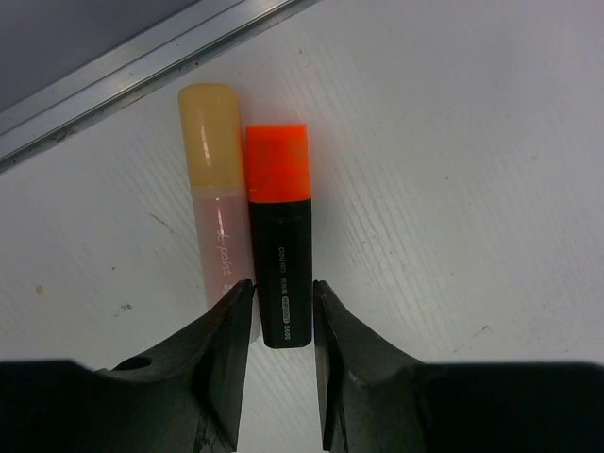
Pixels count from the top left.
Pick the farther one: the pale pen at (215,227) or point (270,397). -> Point (270,397).
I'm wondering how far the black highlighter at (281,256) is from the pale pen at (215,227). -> 3.1 cm.
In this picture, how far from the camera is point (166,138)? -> 16.4 cm.
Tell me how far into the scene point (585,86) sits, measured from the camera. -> 16.6 cm.
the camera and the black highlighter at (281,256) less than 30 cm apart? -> Yes.
